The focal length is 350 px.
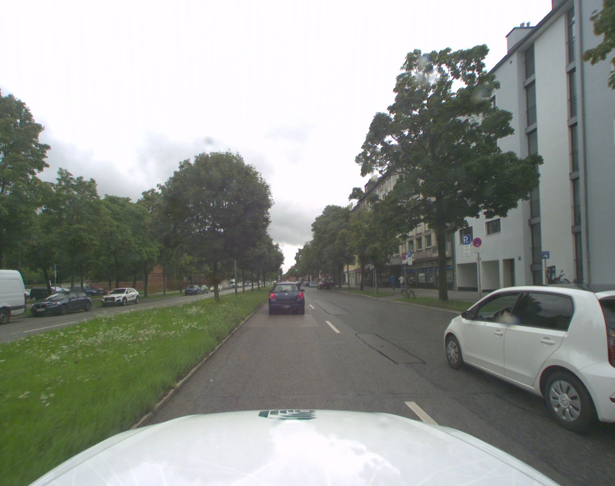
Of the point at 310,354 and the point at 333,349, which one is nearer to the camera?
the point at 310,354

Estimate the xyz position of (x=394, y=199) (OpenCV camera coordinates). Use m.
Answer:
(4.23, -2.09, 17.91)

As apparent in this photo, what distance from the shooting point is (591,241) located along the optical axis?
60.8 feet

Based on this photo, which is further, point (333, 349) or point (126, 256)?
point (126, 256)

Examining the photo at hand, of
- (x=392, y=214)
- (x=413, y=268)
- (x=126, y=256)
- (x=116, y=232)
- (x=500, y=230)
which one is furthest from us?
(x=413, y=268)

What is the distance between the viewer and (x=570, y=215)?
2034 cm

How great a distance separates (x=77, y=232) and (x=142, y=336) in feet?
72.8

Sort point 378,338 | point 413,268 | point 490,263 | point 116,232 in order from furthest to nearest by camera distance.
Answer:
point 413,268 > point 116,232 > point 490,263 > point 378,338

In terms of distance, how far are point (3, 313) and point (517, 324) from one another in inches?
804

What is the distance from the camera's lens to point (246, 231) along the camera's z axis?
18381mm

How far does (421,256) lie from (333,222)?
1789cm

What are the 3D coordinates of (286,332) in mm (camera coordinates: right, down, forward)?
(-634, 2608, 10006)

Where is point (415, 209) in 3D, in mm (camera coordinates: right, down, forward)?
(5809, -1748, 19646)

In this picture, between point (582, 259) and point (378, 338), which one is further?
point (582, 259)

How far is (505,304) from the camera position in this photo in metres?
5.00

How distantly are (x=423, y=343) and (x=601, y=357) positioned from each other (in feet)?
16.9

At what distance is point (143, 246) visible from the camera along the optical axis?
34031 mm

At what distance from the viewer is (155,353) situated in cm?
554

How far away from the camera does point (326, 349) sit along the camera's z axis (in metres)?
7.53

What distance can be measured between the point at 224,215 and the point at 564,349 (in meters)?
18.0

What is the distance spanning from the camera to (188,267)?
5948 cm

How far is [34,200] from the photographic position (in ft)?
62.5

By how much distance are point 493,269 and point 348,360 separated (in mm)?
24980
